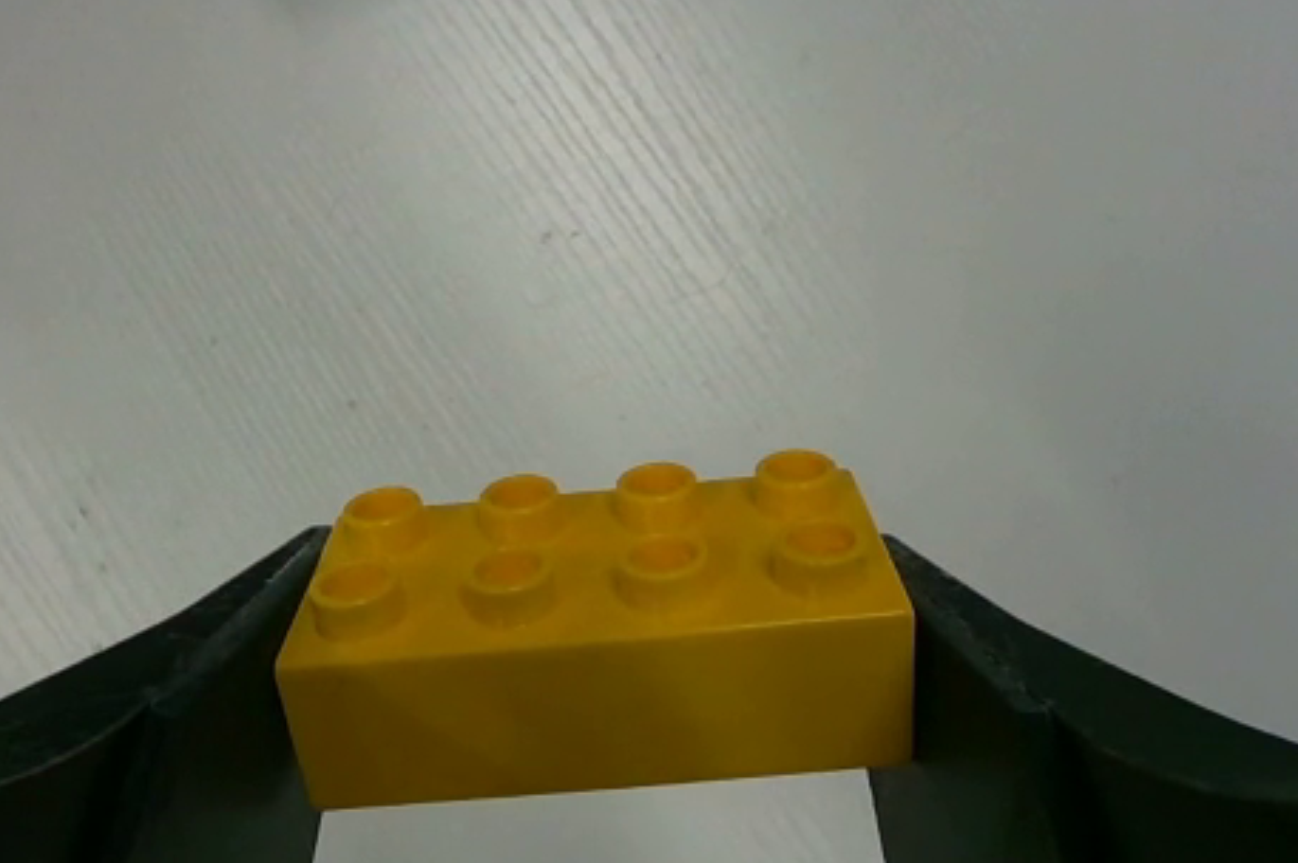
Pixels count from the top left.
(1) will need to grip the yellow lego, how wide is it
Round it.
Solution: 0.03 metres
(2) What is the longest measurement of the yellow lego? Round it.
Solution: 0.06 metres
